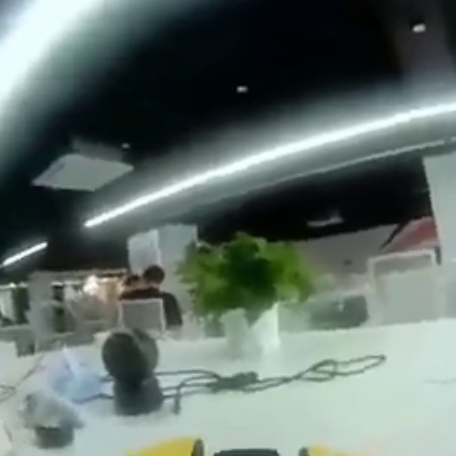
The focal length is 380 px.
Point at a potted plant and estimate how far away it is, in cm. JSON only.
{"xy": [238, 279], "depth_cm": 87.4}
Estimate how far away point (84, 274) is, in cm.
474.1
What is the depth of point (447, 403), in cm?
39.8
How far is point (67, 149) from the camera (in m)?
3.148
